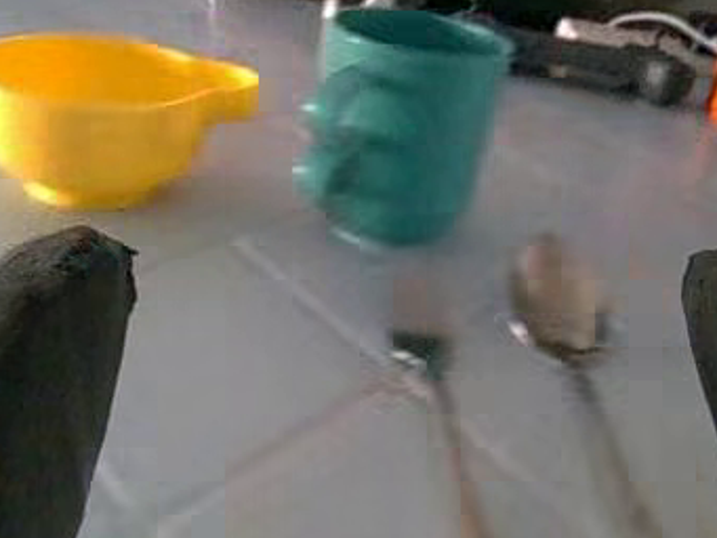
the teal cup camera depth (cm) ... 34.1
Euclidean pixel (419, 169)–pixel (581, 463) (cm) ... 13.9
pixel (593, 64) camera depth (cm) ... 66.5
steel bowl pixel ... no steel bowl in view
